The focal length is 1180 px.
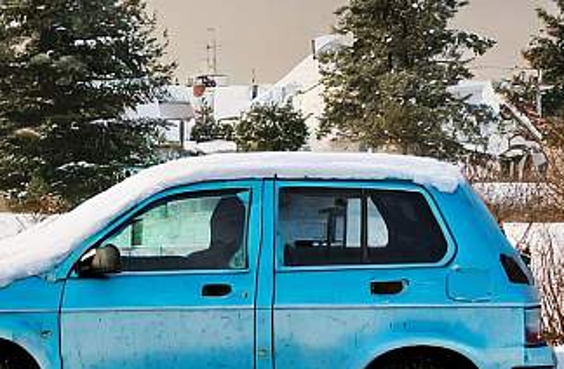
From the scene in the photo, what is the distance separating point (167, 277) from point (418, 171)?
5.49ft

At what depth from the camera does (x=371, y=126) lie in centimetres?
4678

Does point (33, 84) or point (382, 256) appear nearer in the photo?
point (382, 256)

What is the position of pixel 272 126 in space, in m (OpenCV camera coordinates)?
(-0.36, -2.11, 42.86)

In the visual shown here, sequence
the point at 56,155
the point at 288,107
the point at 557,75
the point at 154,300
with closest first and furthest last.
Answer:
the point at 154,300 < the point at 56,155 < the point at 288,107 < the point at 557,75

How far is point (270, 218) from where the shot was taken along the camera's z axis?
707 cm

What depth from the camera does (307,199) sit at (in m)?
7.12

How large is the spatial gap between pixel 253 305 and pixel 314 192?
786mm

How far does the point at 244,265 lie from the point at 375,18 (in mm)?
41938

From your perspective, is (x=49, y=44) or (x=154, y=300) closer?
(x=154, y=300)

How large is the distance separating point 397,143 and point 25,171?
16.8 metres

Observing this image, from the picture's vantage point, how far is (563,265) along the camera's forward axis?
1163 cm

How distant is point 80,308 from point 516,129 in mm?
53998

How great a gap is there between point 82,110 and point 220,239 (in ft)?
93.1

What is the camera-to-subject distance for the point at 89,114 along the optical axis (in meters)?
34.4

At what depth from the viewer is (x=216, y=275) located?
6930 millimetres

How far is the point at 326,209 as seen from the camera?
7.12 metres

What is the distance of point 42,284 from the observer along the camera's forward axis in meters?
6.85

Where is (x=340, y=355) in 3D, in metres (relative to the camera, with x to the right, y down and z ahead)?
(0.33, 1.00, 6.95)

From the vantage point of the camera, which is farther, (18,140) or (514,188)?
(18,140)

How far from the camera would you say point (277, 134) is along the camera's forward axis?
140ft

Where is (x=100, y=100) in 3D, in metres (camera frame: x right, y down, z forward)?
(-5.41, -2.52, 34.87)

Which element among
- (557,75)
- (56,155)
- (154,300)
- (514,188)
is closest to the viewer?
(154,300)
